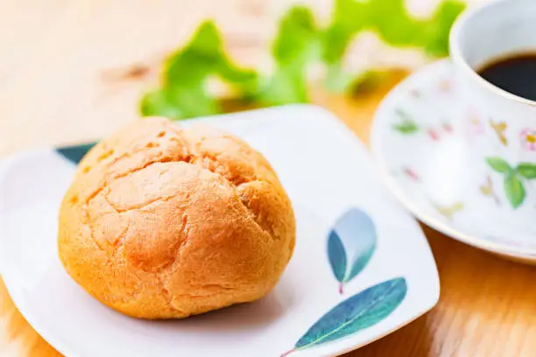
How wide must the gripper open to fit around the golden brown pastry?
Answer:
3.3 in
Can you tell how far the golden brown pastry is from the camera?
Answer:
15.9 in
